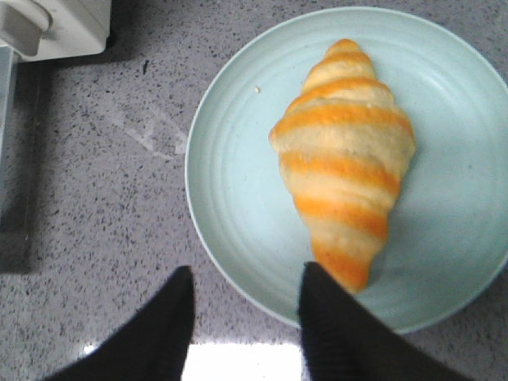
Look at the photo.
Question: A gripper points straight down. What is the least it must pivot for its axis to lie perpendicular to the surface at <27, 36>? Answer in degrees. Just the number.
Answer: 89

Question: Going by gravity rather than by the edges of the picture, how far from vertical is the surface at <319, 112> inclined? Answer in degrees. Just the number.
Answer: 70

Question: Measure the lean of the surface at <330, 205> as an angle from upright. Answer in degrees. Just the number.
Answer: 67

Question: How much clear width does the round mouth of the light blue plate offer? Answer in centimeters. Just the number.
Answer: 19.4

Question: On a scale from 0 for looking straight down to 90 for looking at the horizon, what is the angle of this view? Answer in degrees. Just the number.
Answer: 16

